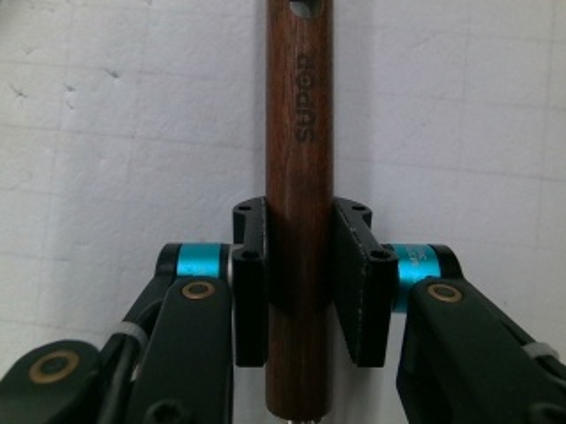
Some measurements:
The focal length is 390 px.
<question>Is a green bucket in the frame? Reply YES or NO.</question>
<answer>NO</answer>
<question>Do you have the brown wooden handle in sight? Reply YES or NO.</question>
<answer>YES</answer>
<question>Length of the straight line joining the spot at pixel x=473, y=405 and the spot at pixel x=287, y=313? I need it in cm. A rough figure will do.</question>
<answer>5</answer>
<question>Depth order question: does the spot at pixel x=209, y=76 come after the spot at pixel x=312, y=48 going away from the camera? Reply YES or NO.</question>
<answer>YES</answer>
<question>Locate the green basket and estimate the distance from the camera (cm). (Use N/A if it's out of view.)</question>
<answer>N/A</answer>
